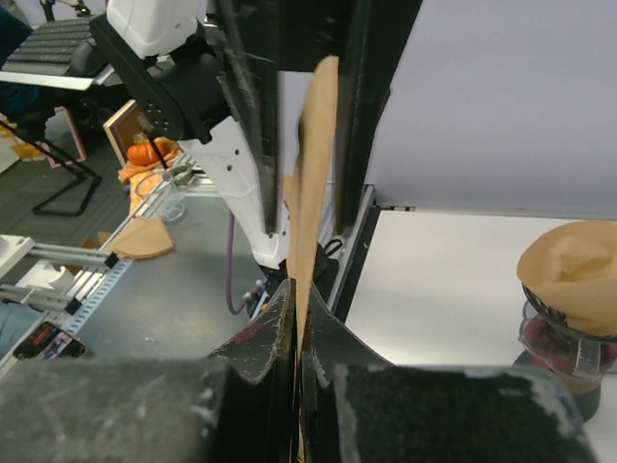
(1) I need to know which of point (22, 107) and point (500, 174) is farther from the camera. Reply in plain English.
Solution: Comparing point (22, 107) with point (500, 174), the object at greater depth is point (22, 107).
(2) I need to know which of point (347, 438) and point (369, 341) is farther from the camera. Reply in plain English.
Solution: Comparing point (347, 438) with point (369, 341), the object at greater depth is point (369, 341).
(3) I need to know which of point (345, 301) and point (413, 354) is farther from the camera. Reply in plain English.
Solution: Comparing point (345, 301) with point (413, 354), the object at greater depth is point (345, 301).
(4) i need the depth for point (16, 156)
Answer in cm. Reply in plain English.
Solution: Seen from the camera, point (16, 156) lies at a depth of 335.2cm.
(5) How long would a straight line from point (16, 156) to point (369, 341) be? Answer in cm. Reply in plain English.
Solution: A straight line from point (16, 156) to point (369, 341) would be 396.2cm long.
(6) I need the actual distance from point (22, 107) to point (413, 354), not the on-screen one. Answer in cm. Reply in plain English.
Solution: A string stretched from point (22, 107) to point (413, 354) would measure 297.4cm.
